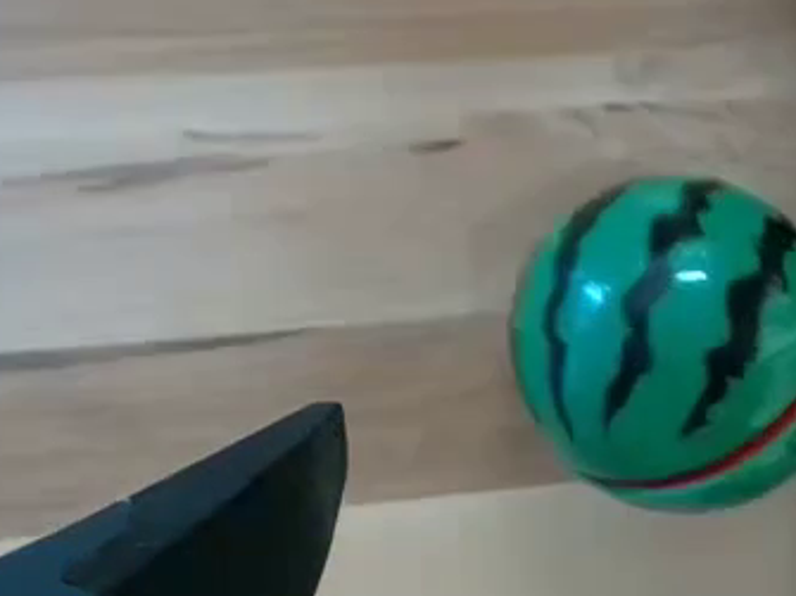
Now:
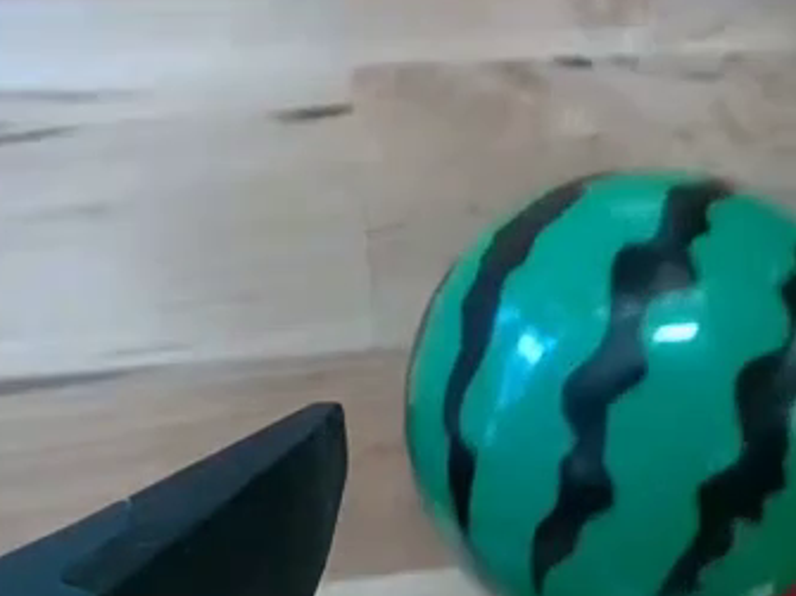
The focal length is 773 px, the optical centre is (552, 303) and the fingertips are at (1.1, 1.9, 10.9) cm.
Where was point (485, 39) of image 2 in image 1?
[555, 93]
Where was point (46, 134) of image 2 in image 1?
[254, 164]
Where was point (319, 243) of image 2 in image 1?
[437, 237]
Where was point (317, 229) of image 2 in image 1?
[435, 227]
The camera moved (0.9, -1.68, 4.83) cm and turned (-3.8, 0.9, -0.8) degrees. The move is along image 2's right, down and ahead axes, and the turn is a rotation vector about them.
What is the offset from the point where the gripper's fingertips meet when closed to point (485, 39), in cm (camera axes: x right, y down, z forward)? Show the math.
In image 1: (555, 93)
Lens distortion: small
With the camera's turn undone = (555, 93) rotated by (3.8, -0.9, 0.8) degrees = (546, 37)
Disparity in x = 546 - 485 = 61 px
Pixels from centre = 546 - 552 = -6 px
Depth = (focal length × move right - pixels from centre × move ahead) / disparity = (773 × 0.9 - (-6) × 4.83) / 61 = (695.7 - (-28.98)) / 61 = 724.68 / 61 = 11.9 cm
Right of the camera = (x - centre x) × depth / focal length = (485 - 552) × 11.9 / 773 = -1.0 cm
Down from the camera = (y - centre y) × depth / focal length = (39 - 303) × 11.9 / 773 = -4.1 cm
Offset = (right, down, depth) - fingertips = (-1.0, -4.1, 11.9) - (1.1, 1.9, 10.9) = (-2.1, -6.0, 1.0) cm
Between the fingers? no
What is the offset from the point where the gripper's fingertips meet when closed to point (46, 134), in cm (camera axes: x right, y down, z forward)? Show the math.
In image 1: (254, 164)
Lens distortion: small
With the camera's turn undone = (254, 164) rotated by (3.8, -0.9, 0.8) degrees = (238, 105)
Disparity in x = 238 - 46 = 192 px
Pixels from centre = 238 - 552 = -314 px
Depth = (focal length × move right - pixels from centre × move ahead) / disparity = (773 × 0.9 - (-314) × 4.83) / 192 = (695.7 - (-1516.62)) / 192 = 2212.32 / 192 = 11.5 cm
Right of the camera = (x - centre x) × depth / focal length = (46 - 552) × 11.5 / 773 = -7.5 cm
Down from the camera = (y - centre y) × depth / focal length = (134 - 303) × 11.5 / 773 = -2.5 cm
Offset = (right, down, depth) - fingertips = (-7.5, -2.5, 11.5) - (1.1, 1.9, 10.9) = (-8.6, -4.4, 0.6) cm
Between the fingers? no
